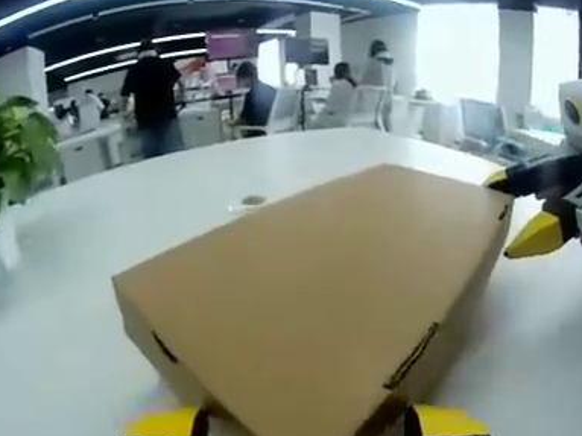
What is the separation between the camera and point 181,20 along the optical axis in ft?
16.836

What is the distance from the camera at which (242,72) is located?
2.774 meters

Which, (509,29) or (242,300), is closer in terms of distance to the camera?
(242,300)

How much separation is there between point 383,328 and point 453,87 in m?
5.633

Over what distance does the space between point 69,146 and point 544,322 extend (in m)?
3.257

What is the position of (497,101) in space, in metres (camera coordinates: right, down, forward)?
(3.121, -1.962, 4.000)

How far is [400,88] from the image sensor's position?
4.964m

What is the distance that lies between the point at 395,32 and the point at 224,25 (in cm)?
338.4

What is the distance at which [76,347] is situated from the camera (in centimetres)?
23.0

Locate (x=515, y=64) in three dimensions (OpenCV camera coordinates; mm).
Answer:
(3288, -2510, 3571)

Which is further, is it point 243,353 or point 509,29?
point 509,29

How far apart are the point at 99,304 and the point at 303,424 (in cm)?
29.7

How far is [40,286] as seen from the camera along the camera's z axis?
1.063 feet

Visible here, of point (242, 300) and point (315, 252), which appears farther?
point (315, 252)

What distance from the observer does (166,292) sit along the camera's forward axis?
139 millimetres

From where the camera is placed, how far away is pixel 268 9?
5396mm

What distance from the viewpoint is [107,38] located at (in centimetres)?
477.6

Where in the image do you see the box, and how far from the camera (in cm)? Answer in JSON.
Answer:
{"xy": [327, 295], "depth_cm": 13.2}
